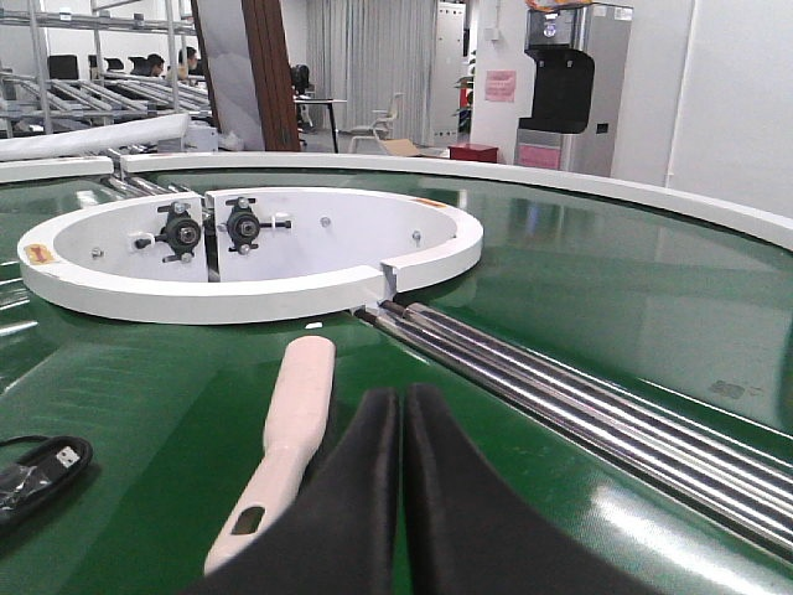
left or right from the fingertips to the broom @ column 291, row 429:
Left.
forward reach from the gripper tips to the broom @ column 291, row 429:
19.7cm.
